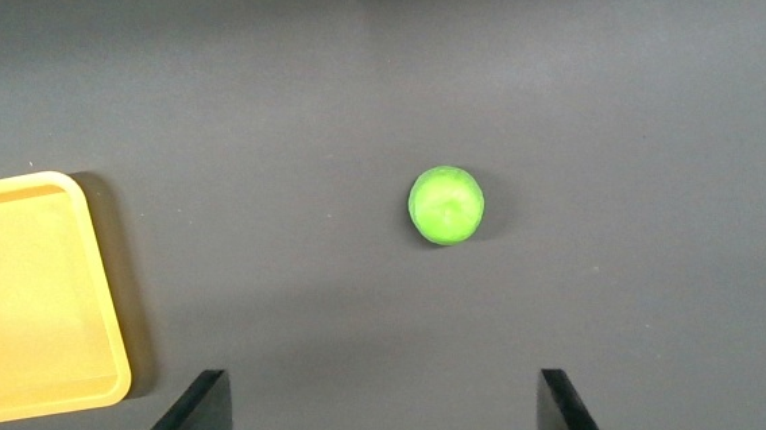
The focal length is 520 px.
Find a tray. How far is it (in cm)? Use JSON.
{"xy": [54, 310], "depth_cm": 59.4}
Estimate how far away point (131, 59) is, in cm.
55.4
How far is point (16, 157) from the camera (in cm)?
57.4
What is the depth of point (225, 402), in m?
0.15
